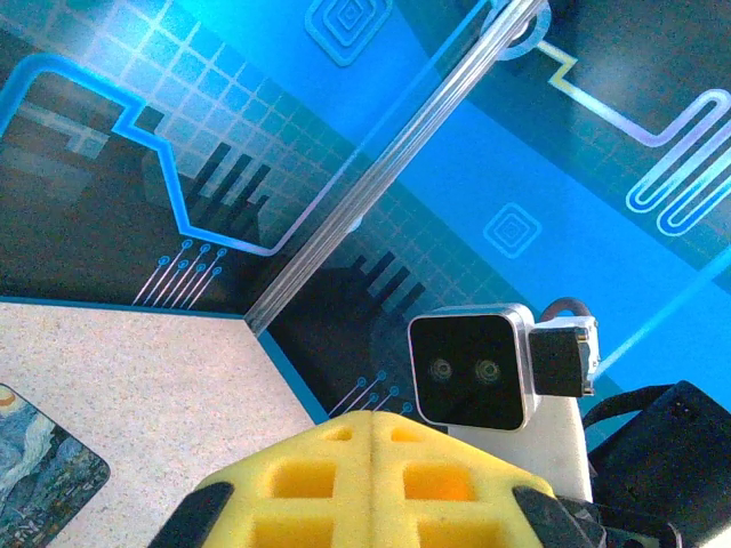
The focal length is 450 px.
depth to point (621, 41): 69.7 cm
depth to point (90, 299): 64.6 cm
depth to point (481, 526): 5.7 cm
